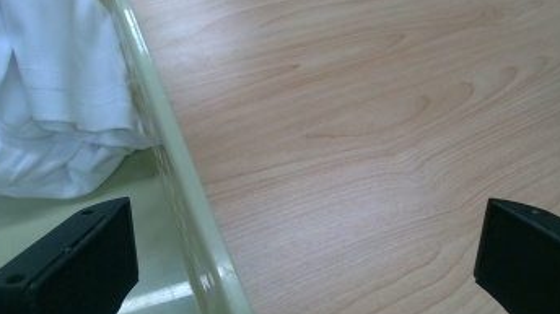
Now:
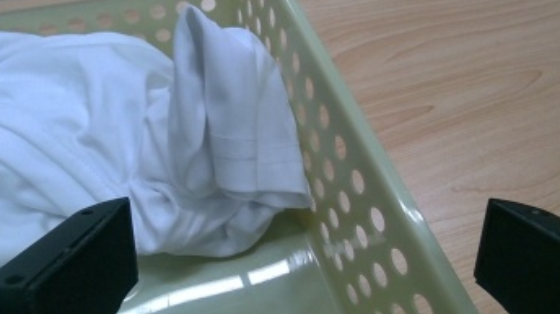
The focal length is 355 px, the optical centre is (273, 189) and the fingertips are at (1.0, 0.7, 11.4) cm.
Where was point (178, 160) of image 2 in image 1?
out of view
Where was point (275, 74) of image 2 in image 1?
[108, 22]
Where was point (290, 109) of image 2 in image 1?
[121, 54]
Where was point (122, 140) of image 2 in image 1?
out of view
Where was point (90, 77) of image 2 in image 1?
out of view
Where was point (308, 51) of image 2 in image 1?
out of view
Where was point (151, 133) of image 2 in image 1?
out of view
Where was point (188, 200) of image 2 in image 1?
[16, 139]
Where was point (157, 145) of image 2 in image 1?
out of view
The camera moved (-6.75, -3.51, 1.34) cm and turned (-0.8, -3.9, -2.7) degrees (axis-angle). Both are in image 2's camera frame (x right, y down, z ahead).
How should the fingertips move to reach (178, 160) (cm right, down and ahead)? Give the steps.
Match in image 1: out of view, so can't triangulate
Depth: about 13.5 cm
Right of the camera = (x - centre x) * depth / focal length = (178 - 273) * 13.5 / 355 = -3.6 cm
Down from the camera = (y - centre y) * depth / focal length = (160 - 189) * 13.5 / 355 = -1.1 cm
From the fingertips = (right, down, depth) - fingertips = (-3.6, -1.1, 13.5) - (1.0, 0.7, 11.4) = (-4.6, -1.8, 2.1) cm
Between the fingers? no
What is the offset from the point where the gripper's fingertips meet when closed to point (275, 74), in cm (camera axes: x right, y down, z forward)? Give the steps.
Match in image 1: (108, 22)
Lens distortion: small
With the camera's turn undone = (108, 22) rotated by (0.8, 3.9, 2.7) degrees = (143, 14)
Disparity in x = 143 - 275 = -132 px
Pixels from centre = 143 - 273 = -130 px
Depth = (focal length * move right - pixels from centre * move ahead) / disparity = (355 * (-6.75) - (-130) * 1.34) / (-132) = (-2396.25 - (-174.2)) / (-132) = -2222.05 / (-132) = 16.8 cm
Right of the camera = (x - centre x) * depth / focal length = (275 - 273) * 16.8 / 355 = 0.1 cm
Down from the camera = (y - centre y) * depth / focal length = (74 - 189) * 16.8 / 355 = -5.4 cm
From the fingertips = (right, down, depth) - fingertips = (0.1, -5.4, 16.8) - (1.0, 0.7, 11.4) = (-0.9, -6.1, 5.4) cm
Between the fingers? no
